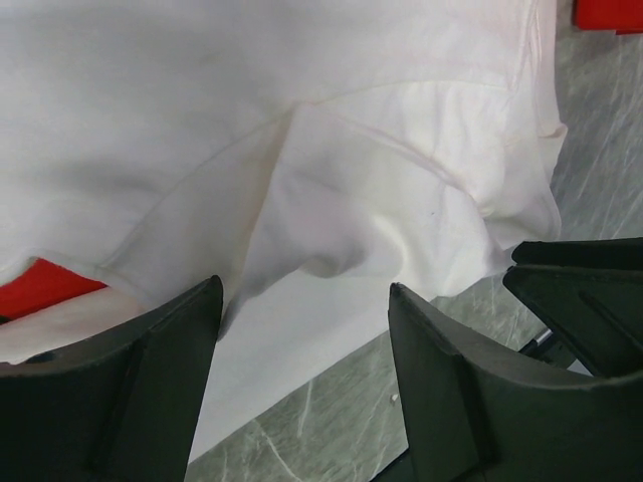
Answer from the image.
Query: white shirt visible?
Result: Yes
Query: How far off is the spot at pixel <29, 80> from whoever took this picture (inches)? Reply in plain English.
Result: The spot at pixel <29, 80> sits about 4.5 inches away.
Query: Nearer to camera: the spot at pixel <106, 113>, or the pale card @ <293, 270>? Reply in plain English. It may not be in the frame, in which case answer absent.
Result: absent
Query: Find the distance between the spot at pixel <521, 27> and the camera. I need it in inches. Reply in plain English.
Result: I'd say 9.0 inches.
